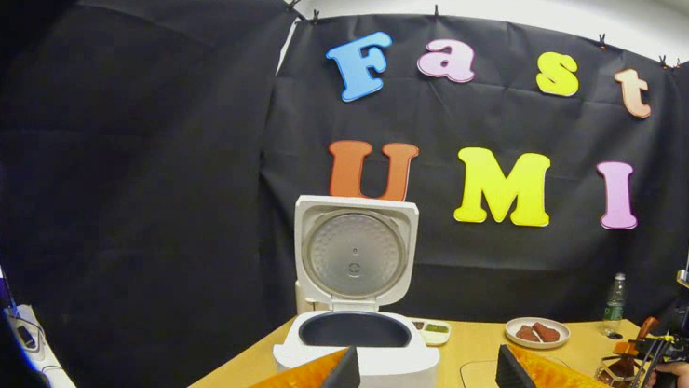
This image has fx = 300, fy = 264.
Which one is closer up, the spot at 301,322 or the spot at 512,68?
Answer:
The spot at 301,322.
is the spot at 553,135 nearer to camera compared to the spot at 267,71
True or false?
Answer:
True.
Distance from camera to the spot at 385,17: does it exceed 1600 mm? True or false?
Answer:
False.
